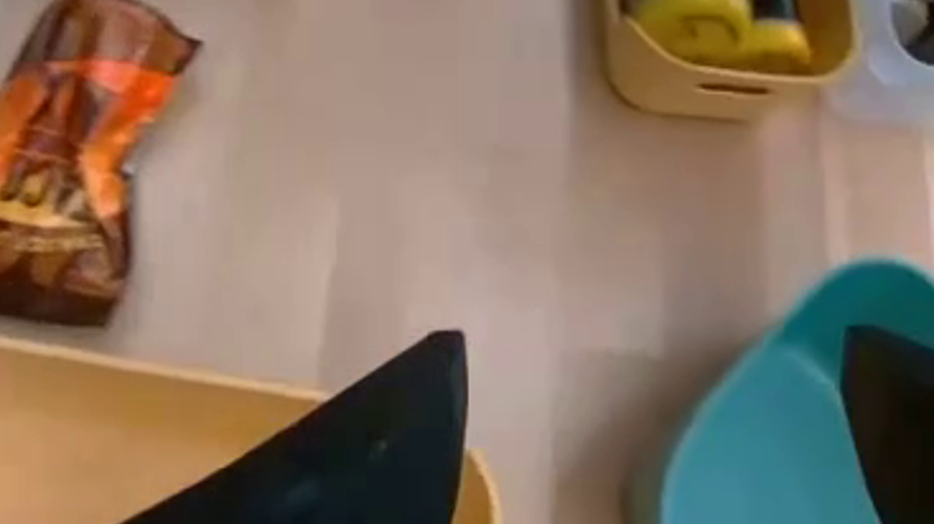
(1) Which side of centre would the orange-brown packet at (24, 242) appear on in a copy of this photo wrongly mirrored left-to-right once, left or right?
Solution: Right
(2) From the camera's view, which side of the orange-brown packet at (24, 242), left or right, is farther from the gripper?
Solution: Left
(3) If the teal tray at (754, 512) is the target, which direction of camera turn would correct the aim, left or right?
Solution: Right
